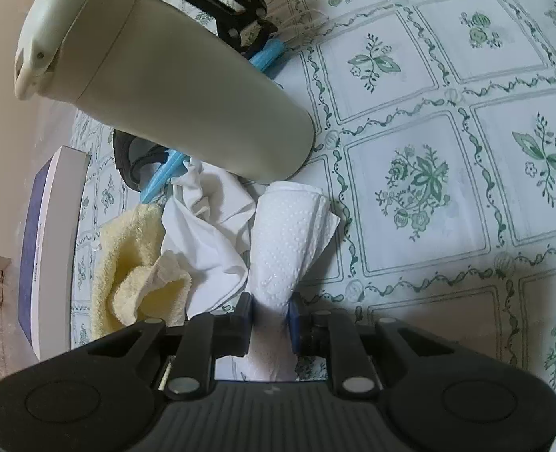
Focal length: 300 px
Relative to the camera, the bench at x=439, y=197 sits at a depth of 136 mm.
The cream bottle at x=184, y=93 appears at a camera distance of 116 mm.
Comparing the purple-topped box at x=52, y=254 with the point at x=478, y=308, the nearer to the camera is the point at x=478, y=308.
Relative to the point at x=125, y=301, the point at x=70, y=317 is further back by 180 mm.
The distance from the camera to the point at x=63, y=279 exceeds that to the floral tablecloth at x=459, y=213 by 244 mm.
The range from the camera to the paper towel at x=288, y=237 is 149 mm.
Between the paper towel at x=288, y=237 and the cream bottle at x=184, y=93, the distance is 84 mm.
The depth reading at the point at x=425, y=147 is 144 mm.
